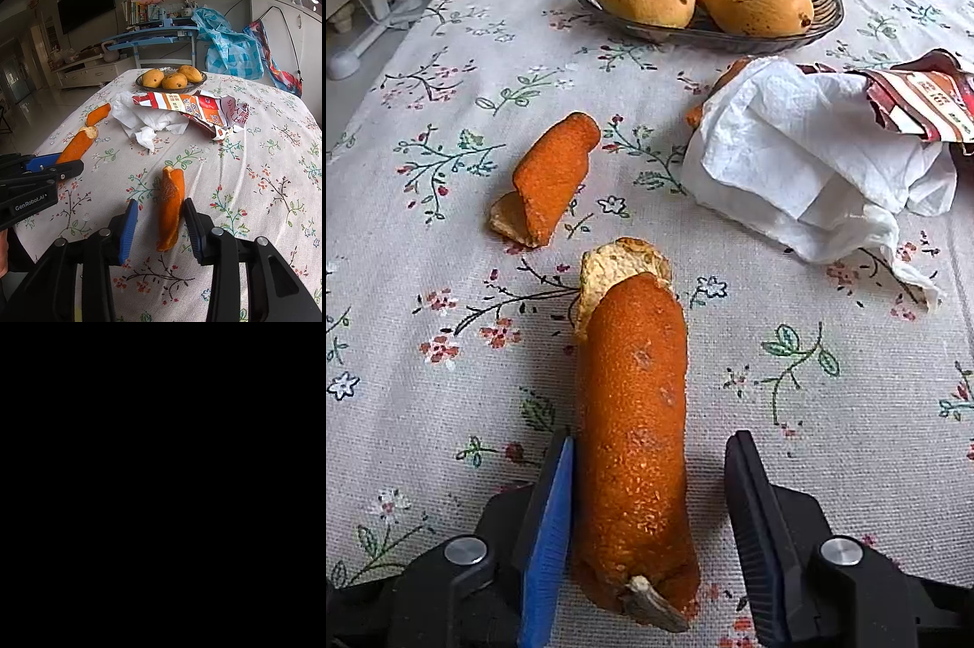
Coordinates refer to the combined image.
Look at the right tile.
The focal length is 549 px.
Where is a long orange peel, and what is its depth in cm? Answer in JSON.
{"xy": [633, 443], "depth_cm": 11.1}
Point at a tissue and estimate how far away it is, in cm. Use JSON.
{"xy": [819, 159], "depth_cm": 15.7}
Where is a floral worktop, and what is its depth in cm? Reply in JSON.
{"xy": [385, 284], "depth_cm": 15.9}
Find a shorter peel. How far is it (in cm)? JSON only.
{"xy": [549, 177], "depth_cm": 16.6}
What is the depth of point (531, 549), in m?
0.08
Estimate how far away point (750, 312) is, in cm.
15.4
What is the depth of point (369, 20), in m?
1.24
